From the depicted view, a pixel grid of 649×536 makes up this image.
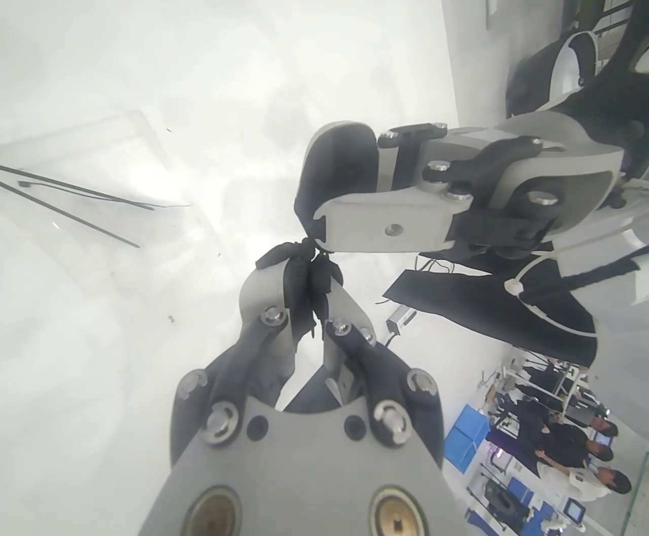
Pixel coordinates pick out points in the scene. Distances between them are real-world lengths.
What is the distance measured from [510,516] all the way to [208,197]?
5.90m

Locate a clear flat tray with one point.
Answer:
(127, 153)

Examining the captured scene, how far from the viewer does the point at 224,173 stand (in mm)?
218

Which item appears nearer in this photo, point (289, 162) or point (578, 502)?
point (289, 162)

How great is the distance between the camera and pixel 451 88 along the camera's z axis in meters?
0.36

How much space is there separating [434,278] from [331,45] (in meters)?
0.72

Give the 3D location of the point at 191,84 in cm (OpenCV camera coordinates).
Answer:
(-10.1, -15.3, 19.0)

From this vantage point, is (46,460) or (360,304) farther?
(360,304)

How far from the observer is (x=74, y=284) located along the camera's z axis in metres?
0.18

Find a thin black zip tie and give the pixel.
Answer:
[313, 331]

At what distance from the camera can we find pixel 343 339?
85 mm

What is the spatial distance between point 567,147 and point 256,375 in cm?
14.1

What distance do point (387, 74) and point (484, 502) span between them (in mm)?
6015

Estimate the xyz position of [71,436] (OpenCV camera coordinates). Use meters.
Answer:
(-0.211, 0.149, 0.198)

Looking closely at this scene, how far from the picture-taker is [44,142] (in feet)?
0.51

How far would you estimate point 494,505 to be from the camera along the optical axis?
11.815 feet

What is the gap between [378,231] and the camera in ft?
0.28

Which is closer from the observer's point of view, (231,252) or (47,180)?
(47,180)

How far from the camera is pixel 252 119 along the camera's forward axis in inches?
8.66
